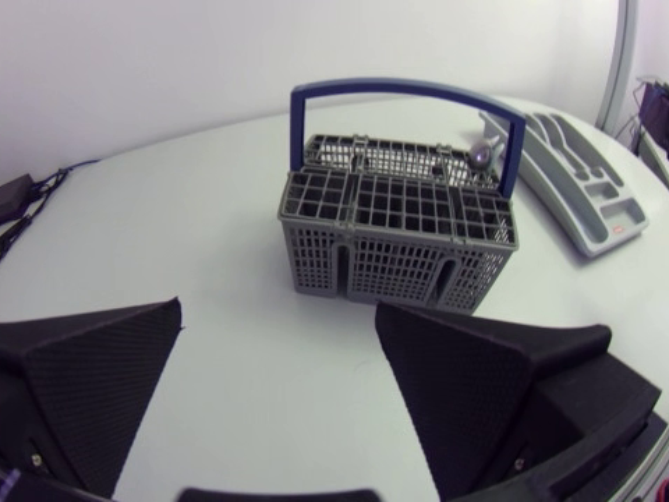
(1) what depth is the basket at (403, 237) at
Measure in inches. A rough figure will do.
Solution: 10
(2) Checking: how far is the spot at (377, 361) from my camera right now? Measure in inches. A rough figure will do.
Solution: 12
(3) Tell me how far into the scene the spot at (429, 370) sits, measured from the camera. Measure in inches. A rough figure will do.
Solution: 3
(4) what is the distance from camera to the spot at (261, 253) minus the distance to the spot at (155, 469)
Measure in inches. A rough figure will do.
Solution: 7
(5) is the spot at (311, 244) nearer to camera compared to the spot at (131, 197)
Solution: Yep.
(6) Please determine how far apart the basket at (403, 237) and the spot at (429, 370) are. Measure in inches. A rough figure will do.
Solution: 7
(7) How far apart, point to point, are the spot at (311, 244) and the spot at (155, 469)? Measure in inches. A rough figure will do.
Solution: 11
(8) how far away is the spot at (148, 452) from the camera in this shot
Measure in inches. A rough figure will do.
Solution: 9
